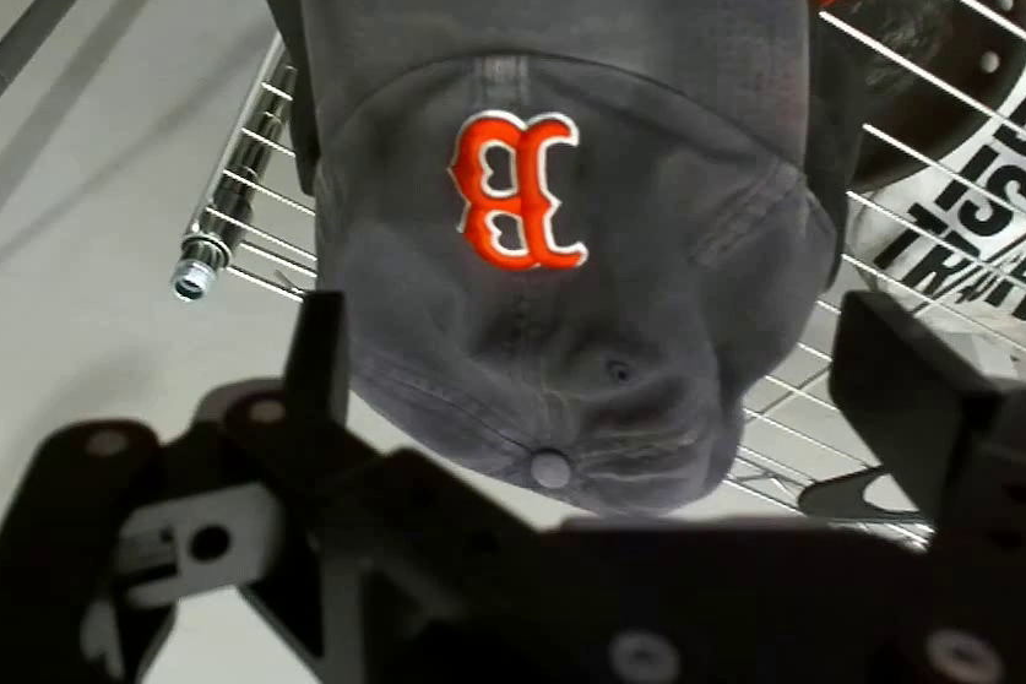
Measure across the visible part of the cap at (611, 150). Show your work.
Real span ≈ 15.5 cm
Edges: (318, 169), (806, 139)
Span in pixels = √((806 - 318)² + (169 - 139)²) = 489 px
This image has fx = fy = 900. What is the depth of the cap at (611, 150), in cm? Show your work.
Distance = focal length × real span / span in pixels = 900 × 15.5 / 489 = 28.5 cm
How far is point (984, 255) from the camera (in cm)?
71.4
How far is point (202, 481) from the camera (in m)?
0.11
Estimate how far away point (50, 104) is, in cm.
91.7
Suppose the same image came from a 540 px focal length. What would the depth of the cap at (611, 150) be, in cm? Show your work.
Distance = focal length × real span / span in pixels = 540 × 15.5 / 489 = 17.1 cm
